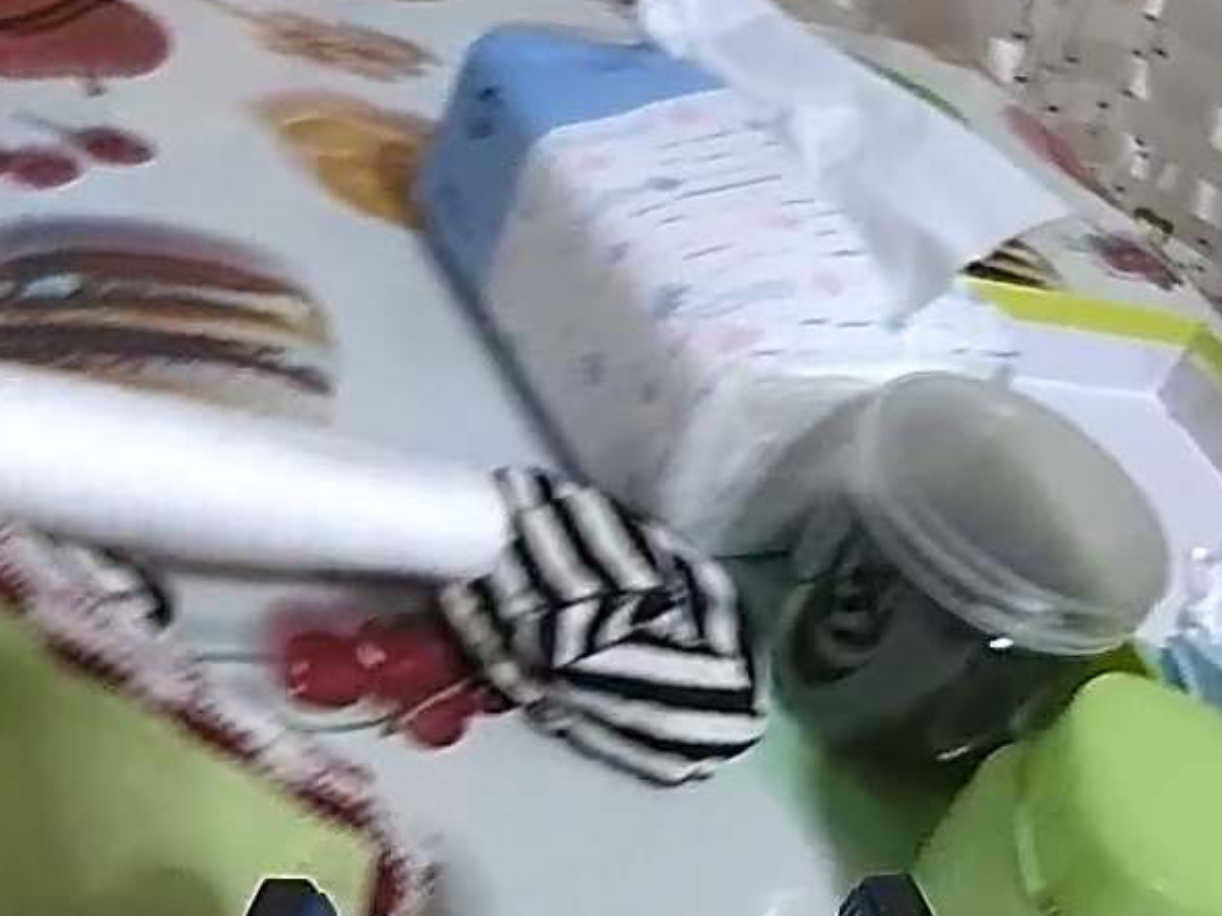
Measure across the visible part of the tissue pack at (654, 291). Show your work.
Physical size ~ 8.4 cm
Endpoints: (540, 413), (791, 147)
Apparent size = sqrt((791 - 540)**2 + (413 - 147)**2) = 366 px
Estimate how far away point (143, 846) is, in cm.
15.8
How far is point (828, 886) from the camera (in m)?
0.233
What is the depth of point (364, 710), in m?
0.230
